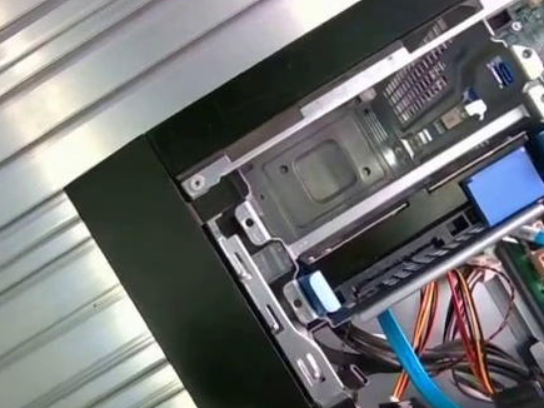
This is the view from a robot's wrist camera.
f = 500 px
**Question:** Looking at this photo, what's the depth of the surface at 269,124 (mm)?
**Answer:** Estimated at 182 mm.

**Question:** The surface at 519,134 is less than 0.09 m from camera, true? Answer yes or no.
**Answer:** no

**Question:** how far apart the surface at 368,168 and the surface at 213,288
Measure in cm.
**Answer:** About 20.3 cm, straight-line.

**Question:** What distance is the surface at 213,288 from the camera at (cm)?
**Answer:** 17.4 cm or so.

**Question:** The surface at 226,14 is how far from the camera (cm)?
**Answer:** I'd estimate 36.1 cm.

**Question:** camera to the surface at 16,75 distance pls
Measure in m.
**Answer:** Maybe 0.358 m.

